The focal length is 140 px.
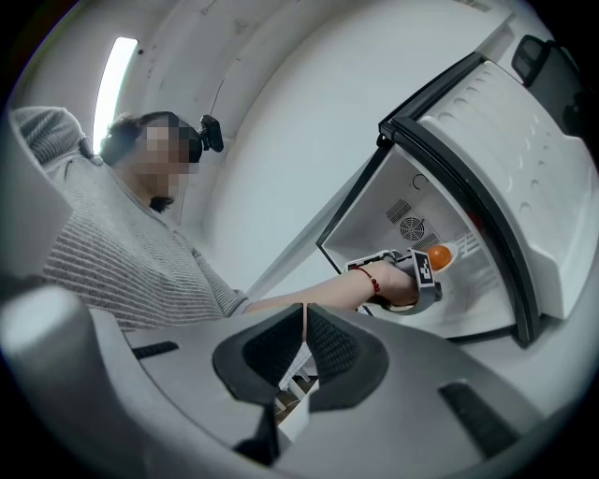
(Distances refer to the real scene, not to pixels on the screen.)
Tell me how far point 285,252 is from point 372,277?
1.06 meters

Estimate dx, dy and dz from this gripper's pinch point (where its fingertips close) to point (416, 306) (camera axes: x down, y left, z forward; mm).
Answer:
(41, -162, 43)

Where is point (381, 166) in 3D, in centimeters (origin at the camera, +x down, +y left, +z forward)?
(-12.9, -14.6, 22.7)

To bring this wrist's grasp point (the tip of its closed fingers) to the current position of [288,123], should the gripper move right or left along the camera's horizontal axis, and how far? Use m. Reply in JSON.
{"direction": "left", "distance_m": 0.101}

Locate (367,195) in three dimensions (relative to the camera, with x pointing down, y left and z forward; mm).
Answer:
(-95, -148, 298)

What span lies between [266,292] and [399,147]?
1.69 meters

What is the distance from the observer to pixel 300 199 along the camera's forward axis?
3.284 ft

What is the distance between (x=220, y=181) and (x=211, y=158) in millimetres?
322

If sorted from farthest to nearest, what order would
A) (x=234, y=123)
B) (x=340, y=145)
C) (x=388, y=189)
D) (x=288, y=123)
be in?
(x=234, y=123)
(x=288, y=123)
(x=340, y=145)
(x=388, y=189)

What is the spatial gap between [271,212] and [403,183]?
0.99 meters

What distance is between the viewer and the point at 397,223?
42.9 cm

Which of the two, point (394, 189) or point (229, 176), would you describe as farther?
point (229, 176)

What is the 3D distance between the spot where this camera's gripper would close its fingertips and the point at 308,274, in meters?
1.12

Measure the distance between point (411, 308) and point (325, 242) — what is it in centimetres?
32.4

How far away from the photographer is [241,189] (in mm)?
1394

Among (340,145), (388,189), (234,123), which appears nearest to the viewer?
(388,189)

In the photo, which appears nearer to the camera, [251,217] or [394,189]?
[394,189]

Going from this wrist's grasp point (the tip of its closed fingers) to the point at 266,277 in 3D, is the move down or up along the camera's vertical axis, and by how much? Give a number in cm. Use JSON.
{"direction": "down", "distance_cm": 38.8}

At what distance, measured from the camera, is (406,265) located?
7.25 inches

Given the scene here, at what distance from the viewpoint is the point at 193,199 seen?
1.76 meters

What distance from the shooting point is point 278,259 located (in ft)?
4.16

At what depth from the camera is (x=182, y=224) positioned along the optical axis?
6.371ft

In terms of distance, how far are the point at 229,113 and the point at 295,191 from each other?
1.27 m

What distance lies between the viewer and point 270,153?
111.4 cm

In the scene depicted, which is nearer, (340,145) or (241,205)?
(340,145)

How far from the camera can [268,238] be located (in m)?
1.24

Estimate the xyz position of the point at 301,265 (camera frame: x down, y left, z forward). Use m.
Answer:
(0.248, 0.001, 1.224)
